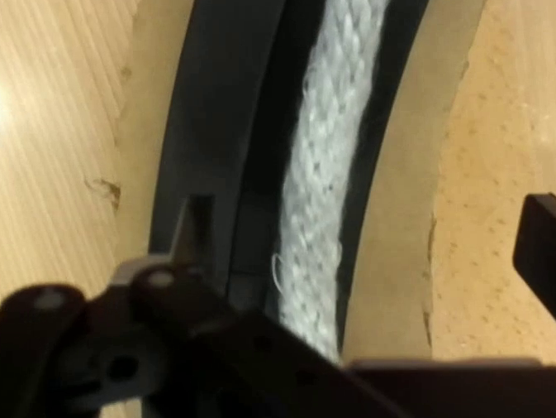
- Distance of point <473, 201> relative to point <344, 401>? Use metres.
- 0.187 metres
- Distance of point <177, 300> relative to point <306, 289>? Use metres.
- 0.070 metres
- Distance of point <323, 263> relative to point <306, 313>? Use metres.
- 0.015 metres
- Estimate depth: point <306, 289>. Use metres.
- 0.173 metres
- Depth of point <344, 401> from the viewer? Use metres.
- 0.082 metres
